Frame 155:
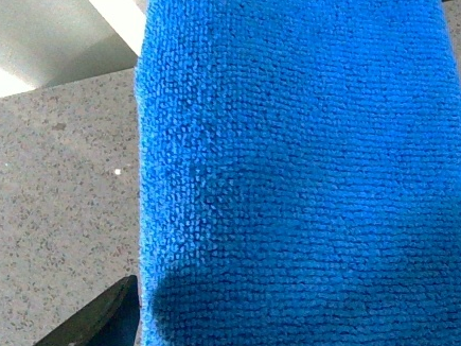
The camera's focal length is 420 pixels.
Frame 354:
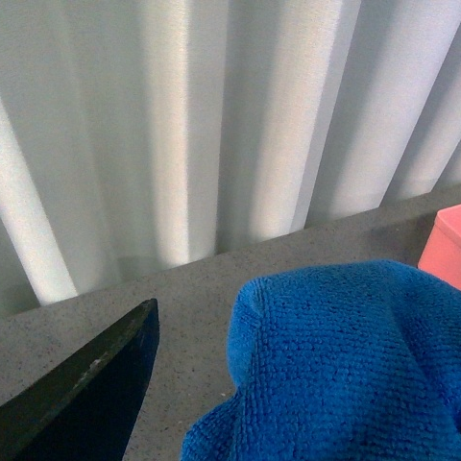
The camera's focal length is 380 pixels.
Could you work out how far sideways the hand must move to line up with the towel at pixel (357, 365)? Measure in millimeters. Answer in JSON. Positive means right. {"right_mm": 11}
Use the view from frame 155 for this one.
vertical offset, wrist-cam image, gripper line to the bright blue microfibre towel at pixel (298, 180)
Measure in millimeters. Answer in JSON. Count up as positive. {"up_mm": 19}
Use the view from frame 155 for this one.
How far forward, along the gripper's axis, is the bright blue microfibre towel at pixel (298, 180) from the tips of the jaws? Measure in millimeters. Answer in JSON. {"value_mm": 23}
